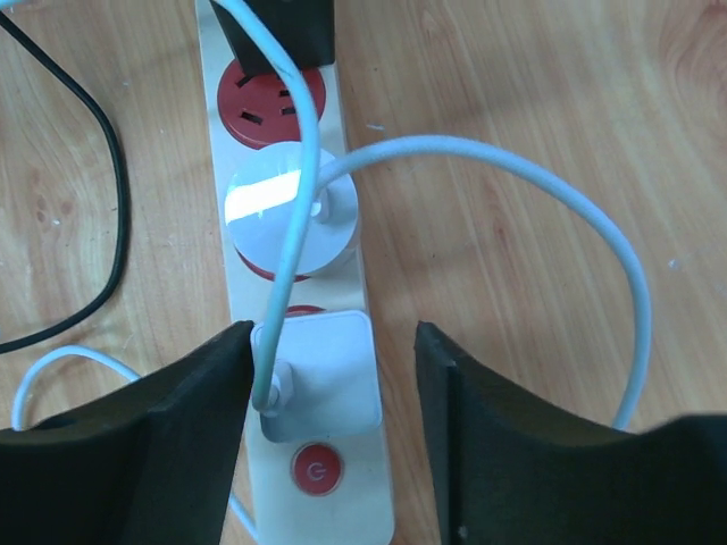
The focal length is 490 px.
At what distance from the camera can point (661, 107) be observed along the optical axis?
189mm

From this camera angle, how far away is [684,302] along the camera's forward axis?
0.186 metres

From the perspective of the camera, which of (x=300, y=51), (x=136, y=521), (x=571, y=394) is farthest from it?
(x=571, y=394)

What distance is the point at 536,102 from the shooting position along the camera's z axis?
0.191 metres

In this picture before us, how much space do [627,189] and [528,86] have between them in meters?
0.055

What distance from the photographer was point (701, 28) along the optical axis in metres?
0.190

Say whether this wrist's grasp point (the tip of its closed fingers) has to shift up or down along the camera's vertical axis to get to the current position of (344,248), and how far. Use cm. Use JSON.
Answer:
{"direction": "up", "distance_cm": 2.5}

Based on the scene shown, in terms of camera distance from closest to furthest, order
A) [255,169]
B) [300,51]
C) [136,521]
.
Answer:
[136,521], [255,169], [300,51]

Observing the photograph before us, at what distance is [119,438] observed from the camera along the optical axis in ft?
0.214

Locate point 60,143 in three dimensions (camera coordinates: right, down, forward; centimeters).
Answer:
(-12.4, -5.3, 19.6)

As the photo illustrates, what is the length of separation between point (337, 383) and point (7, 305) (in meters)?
0.155

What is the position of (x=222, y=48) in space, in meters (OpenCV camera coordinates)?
(-0.048, -0.077, 0.165)

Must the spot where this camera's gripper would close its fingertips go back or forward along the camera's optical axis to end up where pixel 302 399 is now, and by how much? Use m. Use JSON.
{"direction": "back", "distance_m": 0.025}

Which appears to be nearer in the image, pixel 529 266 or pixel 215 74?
pixel 215 74

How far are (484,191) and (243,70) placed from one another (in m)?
0.098

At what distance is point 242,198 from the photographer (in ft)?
0.405

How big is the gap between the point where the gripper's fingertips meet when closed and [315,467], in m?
0.045

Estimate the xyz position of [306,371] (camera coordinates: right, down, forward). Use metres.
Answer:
(-0.015, 0.025, 0.124)

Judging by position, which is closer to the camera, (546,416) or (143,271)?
(546,416)

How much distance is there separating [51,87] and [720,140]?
26.7 cm

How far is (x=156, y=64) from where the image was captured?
19.6 centimetres

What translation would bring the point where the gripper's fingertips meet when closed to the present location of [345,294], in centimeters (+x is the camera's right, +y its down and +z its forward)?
(0.3, -1.1, 1.1)

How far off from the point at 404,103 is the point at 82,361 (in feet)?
0.539

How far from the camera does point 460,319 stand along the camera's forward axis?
18.9 cm

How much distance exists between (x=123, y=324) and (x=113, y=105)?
0.089 m

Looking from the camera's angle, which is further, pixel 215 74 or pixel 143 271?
pixel 143 271

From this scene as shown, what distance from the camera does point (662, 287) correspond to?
18.7 cm
